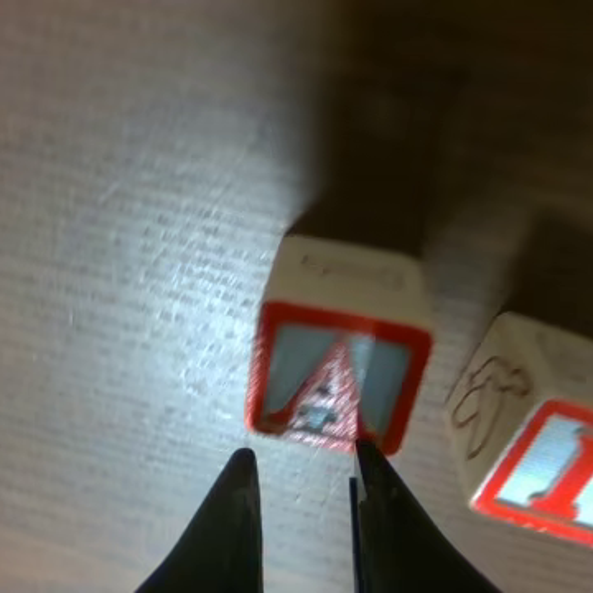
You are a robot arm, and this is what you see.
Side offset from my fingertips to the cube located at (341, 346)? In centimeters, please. 0.9 centimeters to the right
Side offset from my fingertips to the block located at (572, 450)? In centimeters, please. 5.0 centimeters to the right
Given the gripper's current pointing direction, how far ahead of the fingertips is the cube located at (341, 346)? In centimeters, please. 0.6 centimeters
